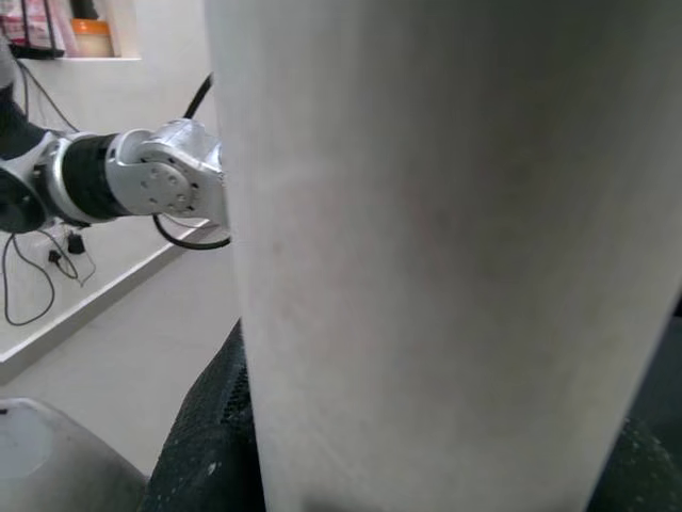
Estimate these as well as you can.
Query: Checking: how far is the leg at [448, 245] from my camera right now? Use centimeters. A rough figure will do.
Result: ~5 cm
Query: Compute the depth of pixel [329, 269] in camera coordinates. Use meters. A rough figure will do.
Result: ~0.05 m
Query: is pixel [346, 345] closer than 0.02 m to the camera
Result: Nope
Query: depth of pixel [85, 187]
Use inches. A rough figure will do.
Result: ~13 in
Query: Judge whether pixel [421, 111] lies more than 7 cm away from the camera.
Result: Nope
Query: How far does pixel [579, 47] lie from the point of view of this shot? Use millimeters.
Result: ~38 mm
